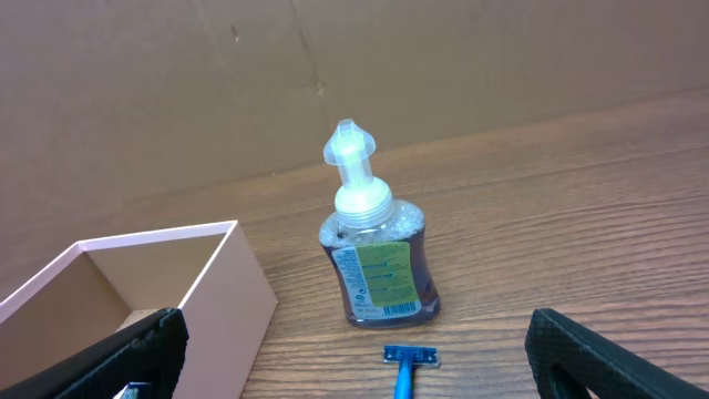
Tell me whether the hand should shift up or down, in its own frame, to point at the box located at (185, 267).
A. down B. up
A. down
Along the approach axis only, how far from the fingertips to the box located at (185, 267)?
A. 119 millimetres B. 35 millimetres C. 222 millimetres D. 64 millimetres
C. 222 millimetres
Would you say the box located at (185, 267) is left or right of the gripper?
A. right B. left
B. left
